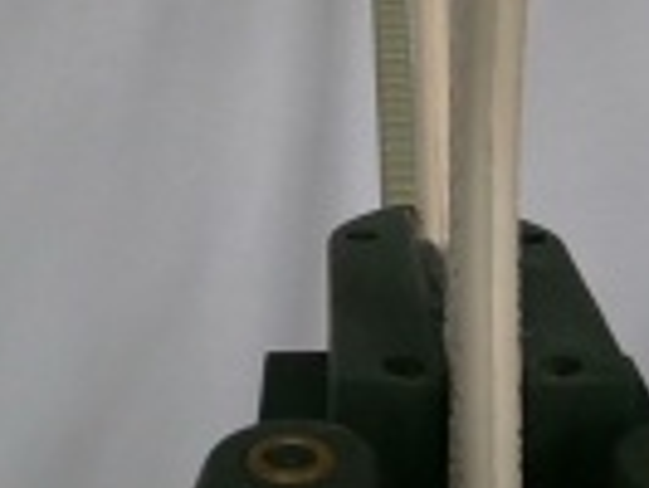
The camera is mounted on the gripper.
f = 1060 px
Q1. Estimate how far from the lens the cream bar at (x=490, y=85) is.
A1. about 7.7 centimetres

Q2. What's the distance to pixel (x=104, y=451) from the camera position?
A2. about 17.4 centimetres

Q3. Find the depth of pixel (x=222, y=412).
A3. about 17.9 centimetres

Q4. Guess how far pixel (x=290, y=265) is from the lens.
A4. about 19.1 centimetres

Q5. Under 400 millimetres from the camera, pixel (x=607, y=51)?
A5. yes

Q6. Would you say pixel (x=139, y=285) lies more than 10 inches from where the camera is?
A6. no

